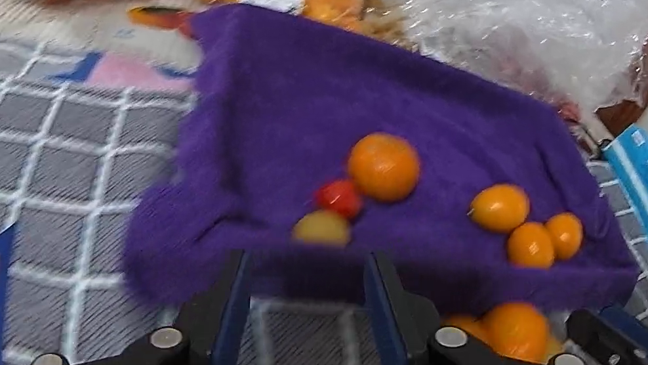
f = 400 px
Jaw opening for the round orange at pixel 385,163 in inches? Leave out the unit.
=> 1.7
Need the closer of the purple towel and the small red fruit to the camera.
=> small red fruit
What's the distance from my viewpoint to the round orange at pixel 385,163 in inches? Leave out the unit.
=> 8.7
